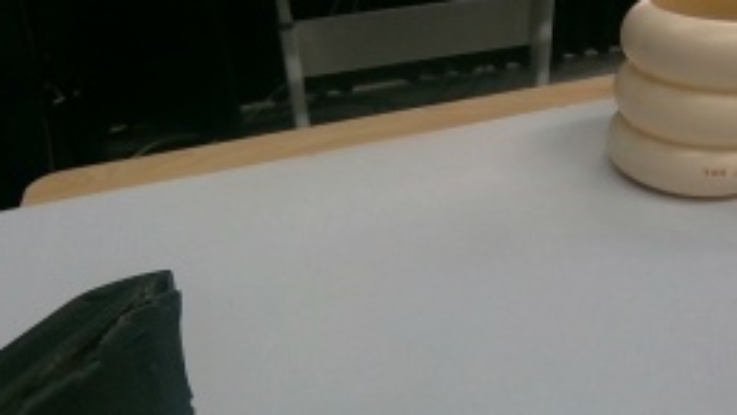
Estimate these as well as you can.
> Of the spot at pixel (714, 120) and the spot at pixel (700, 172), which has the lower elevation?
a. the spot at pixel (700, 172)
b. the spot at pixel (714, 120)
a
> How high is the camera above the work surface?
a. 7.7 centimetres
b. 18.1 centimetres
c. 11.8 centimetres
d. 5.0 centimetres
b
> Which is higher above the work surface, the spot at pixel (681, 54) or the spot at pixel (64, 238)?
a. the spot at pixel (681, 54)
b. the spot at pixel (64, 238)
a
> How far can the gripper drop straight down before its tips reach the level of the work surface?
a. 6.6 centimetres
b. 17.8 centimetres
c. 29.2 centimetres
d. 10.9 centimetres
d
